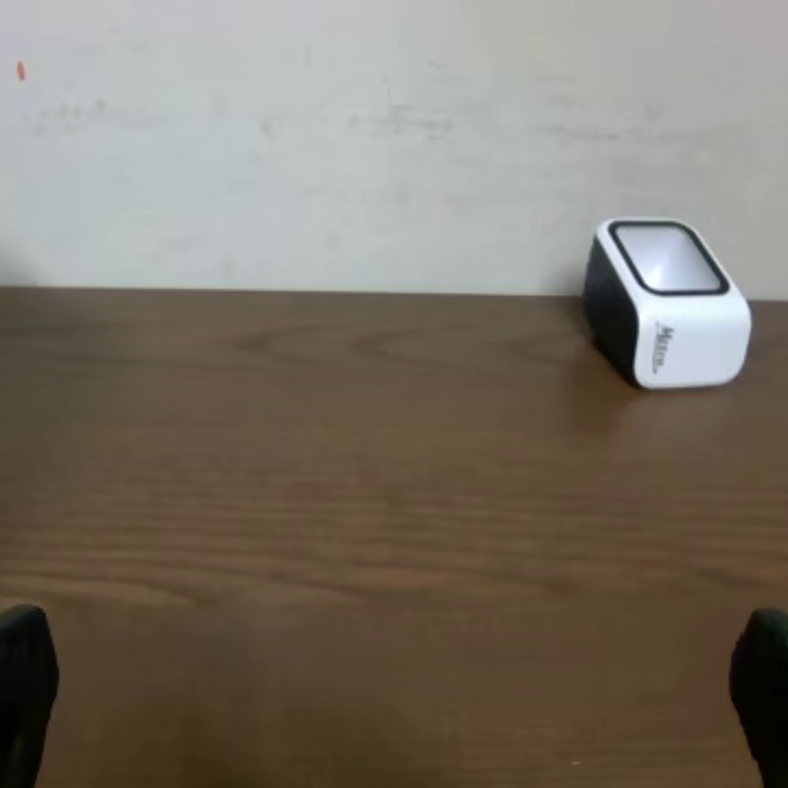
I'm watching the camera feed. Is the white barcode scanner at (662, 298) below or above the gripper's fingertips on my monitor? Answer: above
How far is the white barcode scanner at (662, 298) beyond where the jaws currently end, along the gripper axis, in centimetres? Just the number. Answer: 39.3
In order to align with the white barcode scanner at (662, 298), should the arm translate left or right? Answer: right
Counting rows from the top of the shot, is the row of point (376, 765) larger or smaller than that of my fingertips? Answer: larger
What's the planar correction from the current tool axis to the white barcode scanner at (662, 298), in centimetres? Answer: 18.2 to the right and 8.1 down
